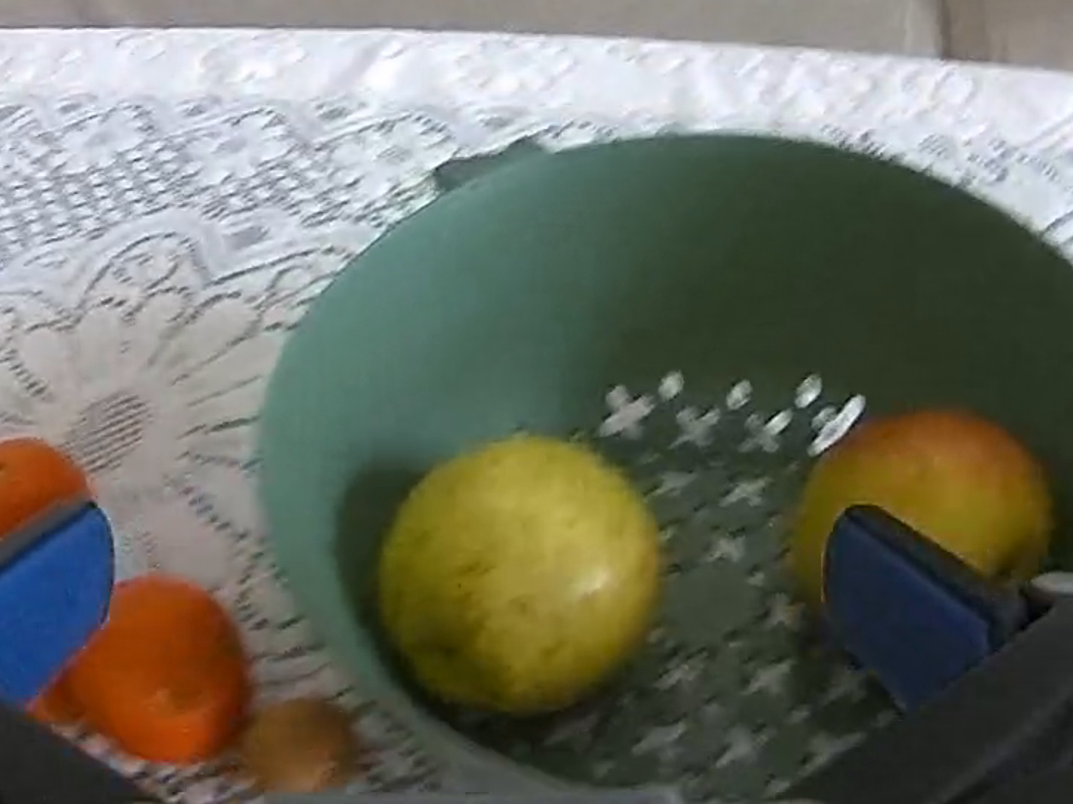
After a horizontal mirror of the image, is the yellow-green fruit at column 517, row 579 found to the right or left of the yellow fruit at column 946, row 471?
A) left
B) right
Answer: B) right
Suppose the yellow-green fruit at column 517, row 579 is dragged straight away from the yellow fruit at column 946, row 471. Which way does it move in the camera's view, left or right?
A) left
B) right
Answer: A) left
